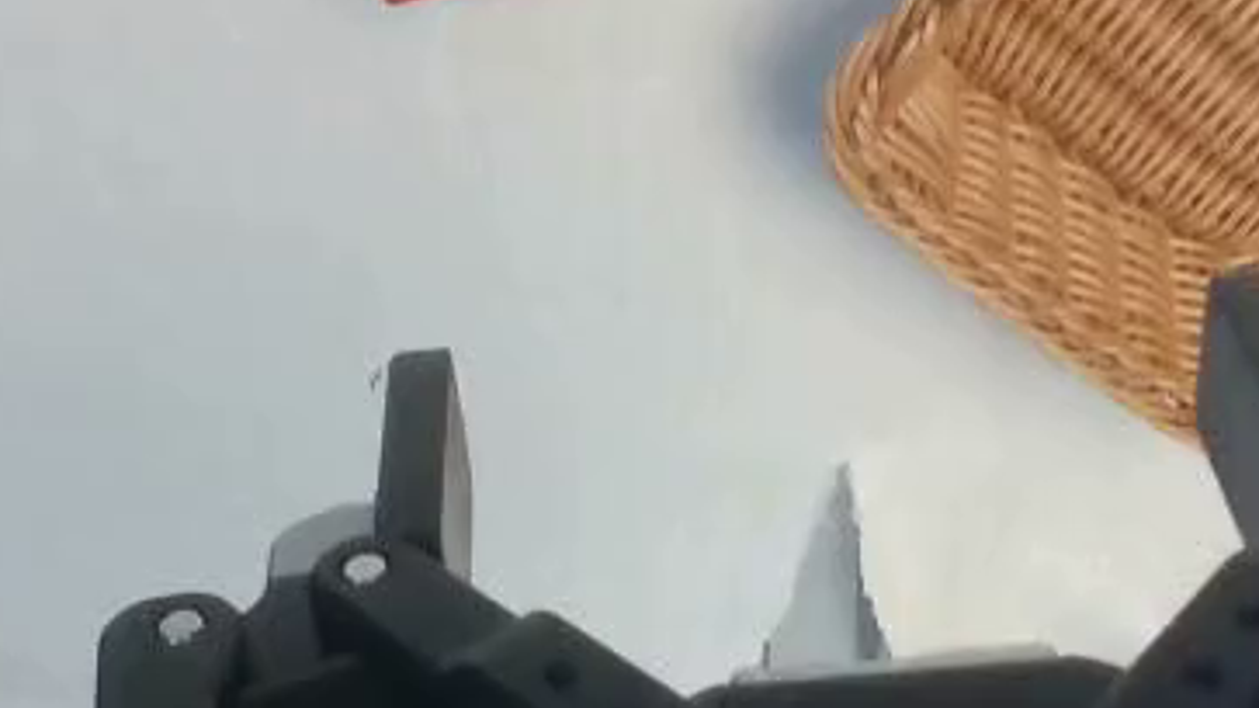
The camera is 0.53 m above the table.
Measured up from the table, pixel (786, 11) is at 0.00 m.
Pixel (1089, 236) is 0.03 m above the table.
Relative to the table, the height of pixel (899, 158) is 0.06 m.
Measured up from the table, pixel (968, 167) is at 0.04 m.
